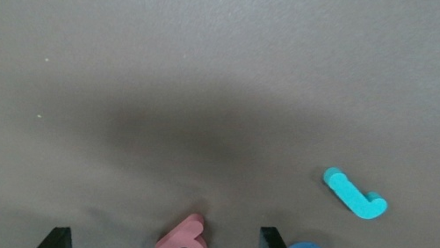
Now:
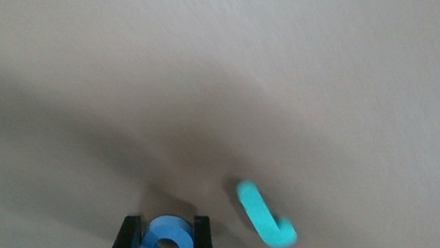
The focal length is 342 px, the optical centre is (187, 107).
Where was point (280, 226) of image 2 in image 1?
[370, 200]
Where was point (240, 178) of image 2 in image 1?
[324, 168]
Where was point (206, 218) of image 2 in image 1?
on the gripper
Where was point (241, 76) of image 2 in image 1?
[305, 80]
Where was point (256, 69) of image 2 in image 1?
[317, 72]
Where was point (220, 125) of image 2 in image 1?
[296, 127]
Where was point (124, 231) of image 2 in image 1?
on the gripper
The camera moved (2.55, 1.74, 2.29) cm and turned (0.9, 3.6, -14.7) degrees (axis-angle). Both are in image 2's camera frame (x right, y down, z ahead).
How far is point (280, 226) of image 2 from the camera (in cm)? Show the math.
Match in image 1: (370, 200)
Lens distortion: small
Corrected for the turn = (370, 200) rotated by (-0.9, -3.6, 14.7) degrees = (315, 243)
Parallax in x = 315 - 280 = 35 px
Pixels from centre = 315 - 187 = 128 px
Depth = (focal length * move right - pixels from centre * move ahead) / parallax = (342 * 2.55 - 128 * 2.29) / 35 = (872.1 - 293.12) / 35 = 578.98 / 35 = 16.5 cm
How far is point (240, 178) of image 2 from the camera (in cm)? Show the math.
Match in image 1: (324, 168)
Lens distortion: small
Corrected for the turn = (324, 168) rotated by (-0.9, -3.6, 14.7) degrees = (280, 202)
Parallax in x = 280 - 240 = 40 px
Pixels from centre = 280 - 187 = 93 px
Depth = (focal length * move right - pixels from centre * move ahead) / parallax = (342 * 2.55 - 93 * 2.29) / 40 = (872.1 - 212.97) / 40 = 659.13 / 40 = 16.5 cm
